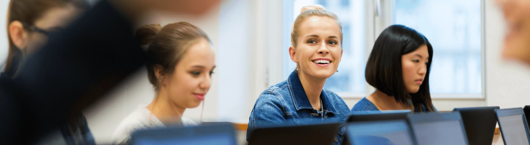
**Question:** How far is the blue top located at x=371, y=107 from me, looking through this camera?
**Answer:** Around 1930 mm

